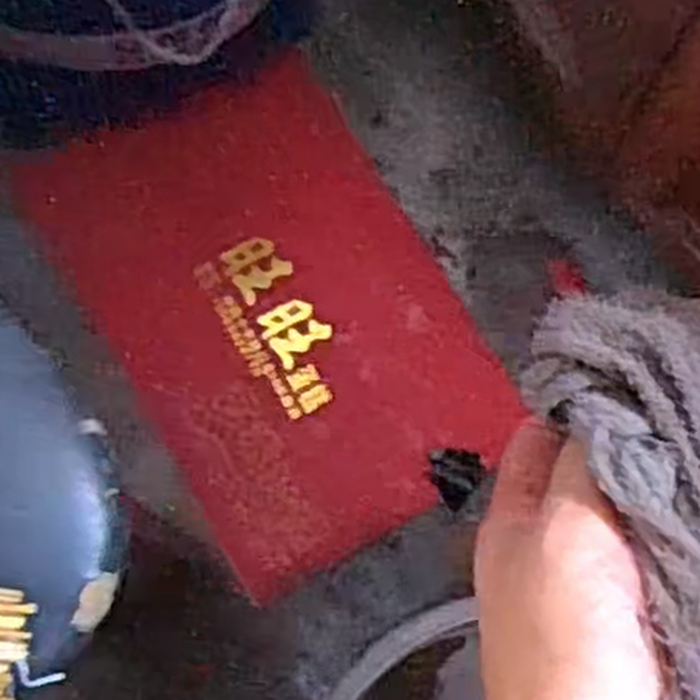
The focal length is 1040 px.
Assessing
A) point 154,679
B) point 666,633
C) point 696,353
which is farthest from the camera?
point 154,679

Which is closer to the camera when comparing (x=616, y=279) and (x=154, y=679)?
(x=154, y=679)

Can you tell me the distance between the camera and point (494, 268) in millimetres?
818

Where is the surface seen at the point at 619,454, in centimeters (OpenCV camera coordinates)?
(6.4, 2.5, 24.5)

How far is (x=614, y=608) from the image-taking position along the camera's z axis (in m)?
0.233

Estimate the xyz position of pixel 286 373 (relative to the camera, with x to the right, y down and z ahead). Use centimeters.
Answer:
(-4.9, 1.8, 81.3)

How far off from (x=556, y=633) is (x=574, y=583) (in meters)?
0.012

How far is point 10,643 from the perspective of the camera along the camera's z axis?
0.340m

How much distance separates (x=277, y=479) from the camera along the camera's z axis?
81.3 cm

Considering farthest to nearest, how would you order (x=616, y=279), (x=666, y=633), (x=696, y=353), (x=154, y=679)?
(x=616, y=279)
(x=154, y=679)
(x=696, y=353)
(x=666, y=633)

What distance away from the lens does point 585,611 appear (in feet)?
0.760

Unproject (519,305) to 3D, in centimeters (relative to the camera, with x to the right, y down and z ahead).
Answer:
(13.3, -3.5, 81.4)

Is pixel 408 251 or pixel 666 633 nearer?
pixel 666 633

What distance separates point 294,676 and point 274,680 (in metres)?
0.016

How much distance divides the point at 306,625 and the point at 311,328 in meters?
0.231

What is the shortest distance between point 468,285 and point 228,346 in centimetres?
19.7

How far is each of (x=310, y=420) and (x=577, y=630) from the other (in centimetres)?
60.3

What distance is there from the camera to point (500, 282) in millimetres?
818

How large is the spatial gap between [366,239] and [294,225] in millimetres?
60

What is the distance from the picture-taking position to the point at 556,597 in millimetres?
236

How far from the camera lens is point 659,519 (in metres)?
0.237

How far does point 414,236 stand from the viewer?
0.860 metres
